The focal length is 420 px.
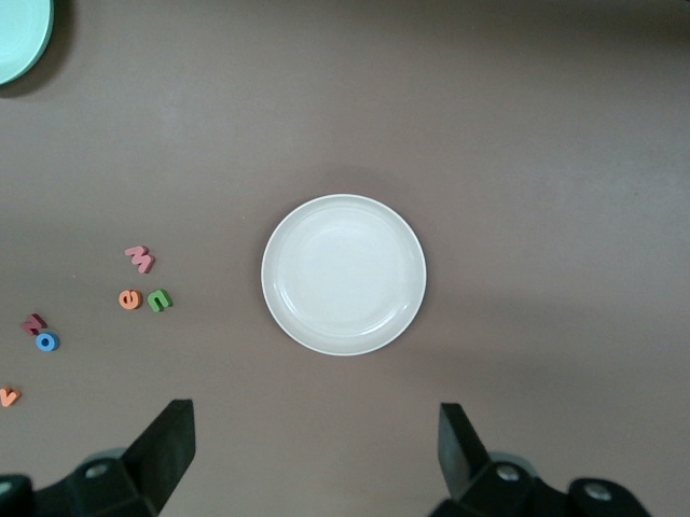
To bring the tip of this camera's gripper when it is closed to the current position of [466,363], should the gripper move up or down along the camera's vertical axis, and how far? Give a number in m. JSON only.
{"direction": "down", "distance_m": 0.073}

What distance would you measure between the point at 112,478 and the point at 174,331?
476 mm

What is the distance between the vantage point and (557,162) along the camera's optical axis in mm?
495

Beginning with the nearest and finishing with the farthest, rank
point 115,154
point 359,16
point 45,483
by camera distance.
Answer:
point 359,16, point 115,154, point 45,483

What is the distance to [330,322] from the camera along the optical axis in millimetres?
528

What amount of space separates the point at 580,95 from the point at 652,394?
0.388 m

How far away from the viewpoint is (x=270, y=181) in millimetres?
511

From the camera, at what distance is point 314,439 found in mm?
560

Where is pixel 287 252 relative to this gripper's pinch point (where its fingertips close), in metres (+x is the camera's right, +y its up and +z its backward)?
(-0.063, 0.069, -0.345)

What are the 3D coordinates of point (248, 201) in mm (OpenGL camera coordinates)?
(-123, 72, -516)

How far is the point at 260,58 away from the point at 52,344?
1.506 feet

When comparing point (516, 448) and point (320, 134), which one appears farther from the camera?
point (516, 448)

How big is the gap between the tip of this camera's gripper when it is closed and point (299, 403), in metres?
0.414

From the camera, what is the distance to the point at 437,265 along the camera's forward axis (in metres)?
0.518

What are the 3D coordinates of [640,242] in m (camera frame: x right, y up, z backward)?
(0.358, 0.021, -0.504)

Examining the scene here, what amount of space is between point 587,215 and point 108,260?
0.602 metres

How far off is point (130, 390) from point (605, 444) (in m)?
0.635

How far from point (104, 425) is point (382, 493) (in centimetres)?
39.5

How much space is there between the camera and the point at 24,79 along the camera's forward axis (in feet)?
1.664

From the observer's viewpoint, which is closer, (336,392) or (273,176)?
(273,176)

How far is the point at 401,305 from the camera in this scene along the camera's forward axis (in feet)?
1.689

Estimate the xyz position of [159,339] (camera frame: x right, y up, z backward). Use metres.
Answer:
(-0.249, -0.105, -0.549)

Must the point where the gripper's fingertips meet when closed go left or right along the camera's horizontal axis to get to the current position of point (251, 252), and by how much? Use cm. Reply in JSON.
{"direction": "left", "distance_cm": 11.0}

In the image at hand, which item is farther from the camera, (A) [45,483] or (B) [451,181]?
(A) [45,483]

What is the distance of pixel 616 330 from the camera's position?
52.0cm

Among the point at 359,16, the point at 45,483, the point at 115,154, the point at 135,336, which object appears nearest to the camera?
the point at 359,16

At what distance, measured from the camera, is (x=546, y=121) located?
488mm
